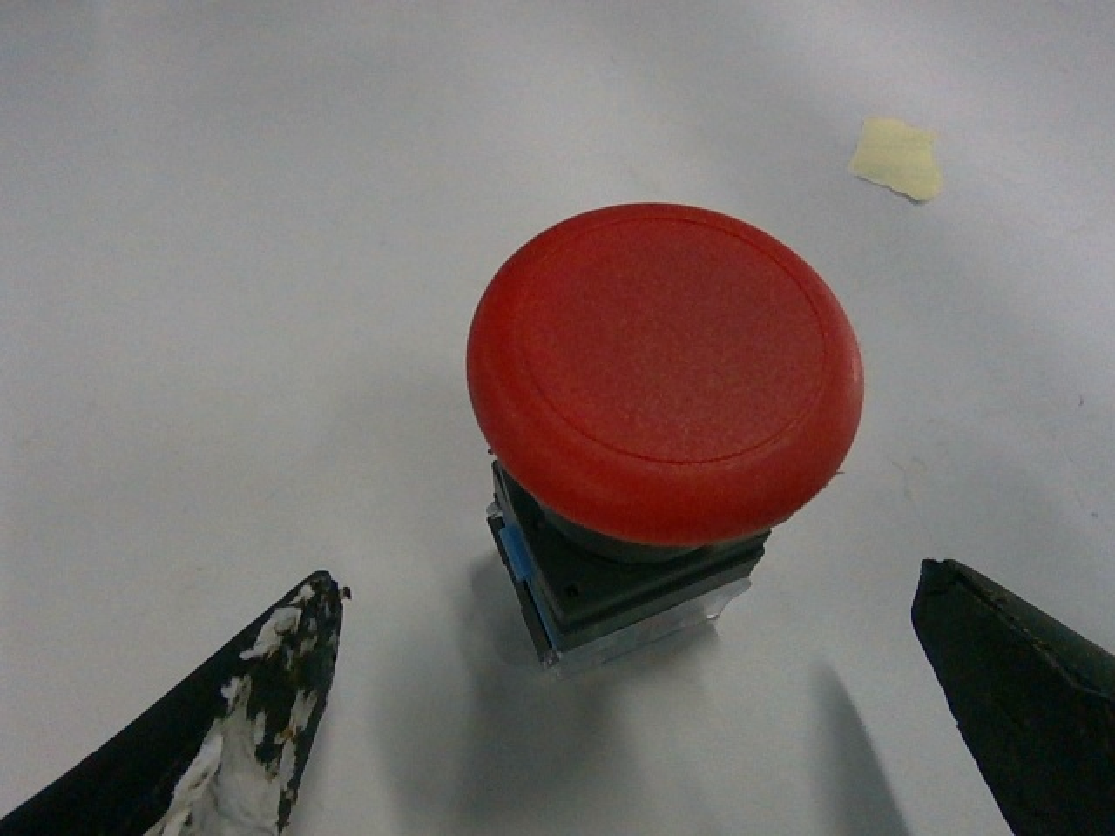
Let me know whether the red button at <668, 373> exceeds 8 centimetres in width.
no
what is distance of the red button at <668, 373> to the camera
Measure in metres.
about 0.067 metres
